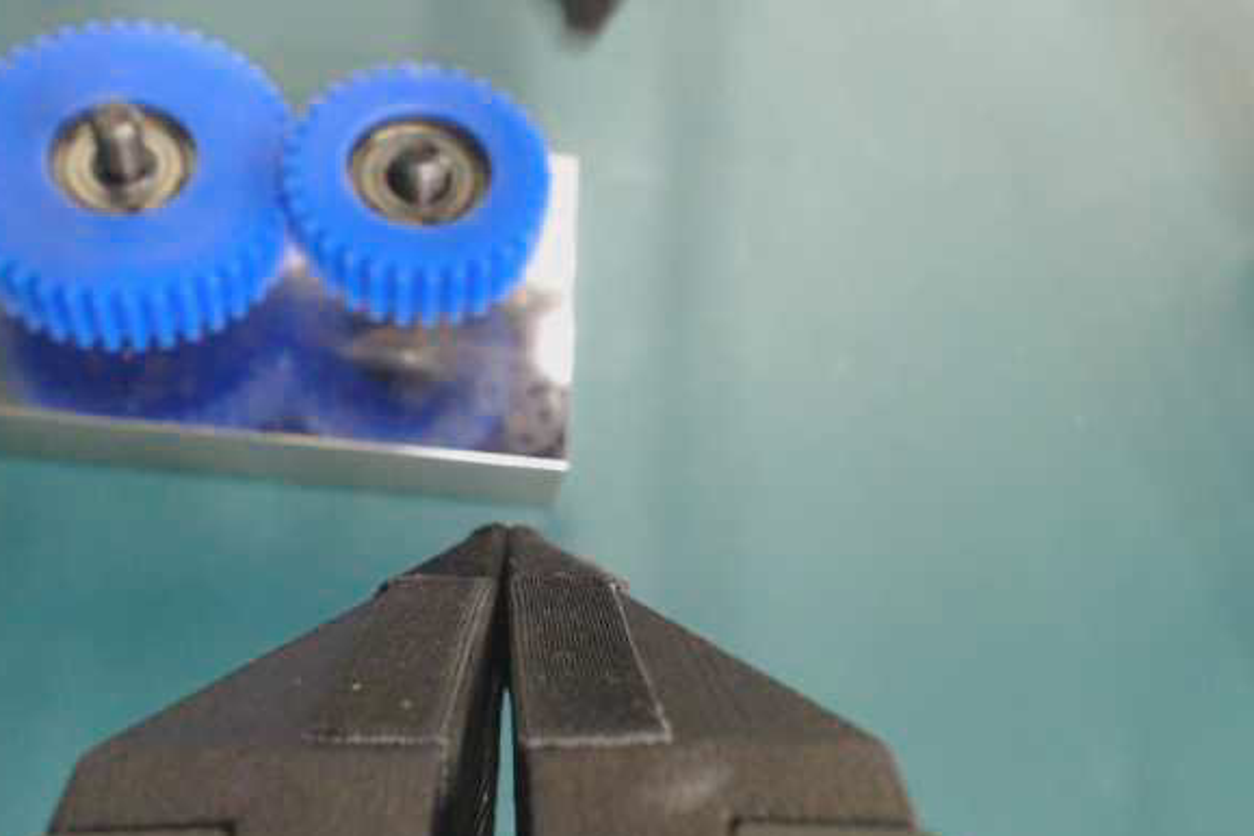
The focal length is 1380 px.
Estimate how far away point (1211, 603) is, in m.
0.396
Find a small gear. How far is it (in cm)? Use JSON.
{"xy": [414, 167], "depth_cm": 32.3}
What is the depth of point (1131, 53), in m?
0.493
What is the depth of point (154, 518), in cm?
36.0
